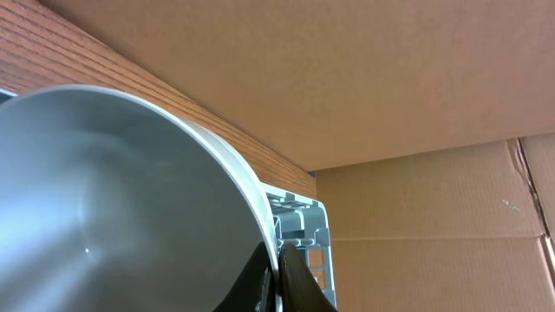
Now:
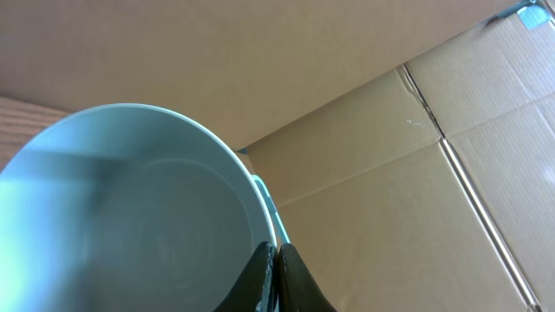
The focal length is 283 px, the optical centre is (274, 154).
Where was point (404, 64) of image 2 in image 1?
[519, 139]
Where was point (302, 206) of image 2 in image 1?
[353, 249]
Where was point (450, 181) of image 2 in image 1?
[543, 289]
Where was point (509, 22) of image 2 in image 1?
out of view
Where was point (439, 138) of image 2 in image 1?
[540, 233]
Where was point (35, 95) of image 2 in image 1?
[166, 75]
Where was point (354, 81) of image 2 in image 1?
[453, 140]
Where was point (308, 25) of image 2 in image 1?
[427, 74]
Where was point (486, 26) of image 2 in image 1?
out of view
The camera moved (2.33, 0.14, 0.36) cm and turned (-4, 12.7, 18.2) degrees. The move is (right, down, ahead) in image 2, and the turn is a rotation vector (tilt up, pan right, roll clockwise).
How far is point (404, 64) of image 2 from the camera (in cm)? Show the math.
In image 1: (519, 139)
Lens distortion: small
Without the rotation = (519, 139) rotated by (4, -12.7, -18.2) degrees = (412, 66)
Shift in x = 412 - 404 = 8 px, too small to triangulate
Depth by eye: about 67.2 cm
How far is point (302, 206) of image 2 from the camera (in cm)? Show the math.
In image 1: (353, 249)
Lens distortion: small
Without the rotation = (353, 249) rotated by (4, -12.7, -18.2) degrees = (309, 206)
Shift in x = 309 - 302 = 7 px, too small to triangulate
Depth by eye: about 73.1 cm
